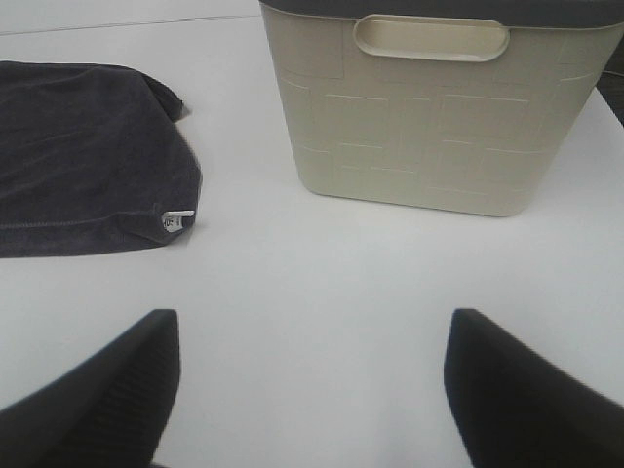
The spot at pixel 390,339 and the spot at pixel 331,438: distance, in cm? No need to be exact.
8 cm

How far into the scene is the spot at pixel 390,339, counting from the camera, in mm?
Somewhere near 370 mm.

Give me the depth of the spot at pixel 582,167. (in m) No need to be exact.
About 0.47 m.

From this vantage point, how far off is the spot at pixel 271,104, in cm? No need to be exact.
Its depth is about 57 cm.

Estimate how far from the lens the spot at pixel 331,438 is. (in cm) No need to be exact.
I'd say 33 cm.

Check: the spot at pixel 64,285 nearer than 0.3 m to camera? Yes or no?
No

